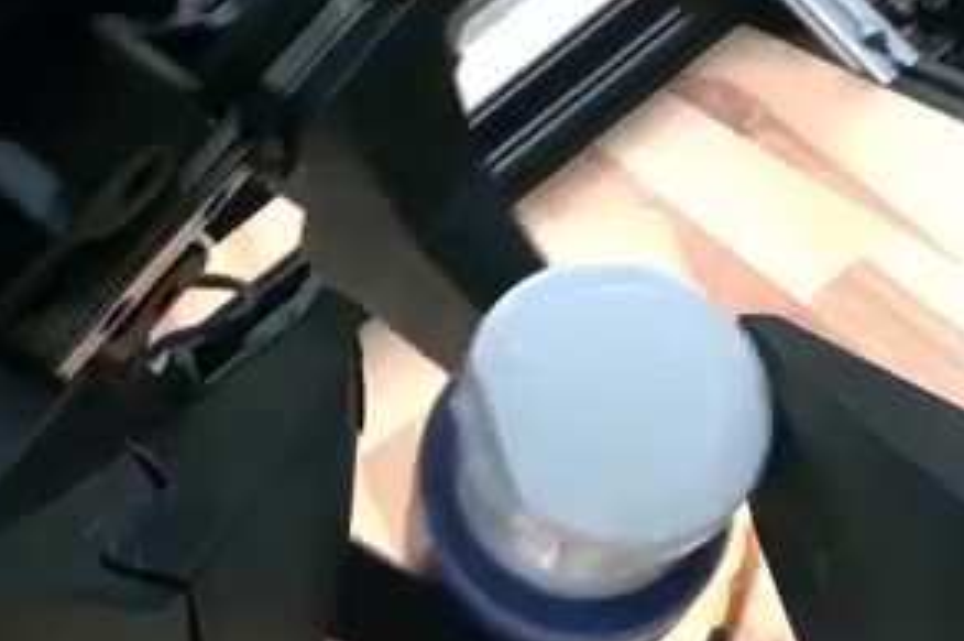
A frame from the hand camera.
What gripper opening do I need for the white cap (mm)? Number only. 26
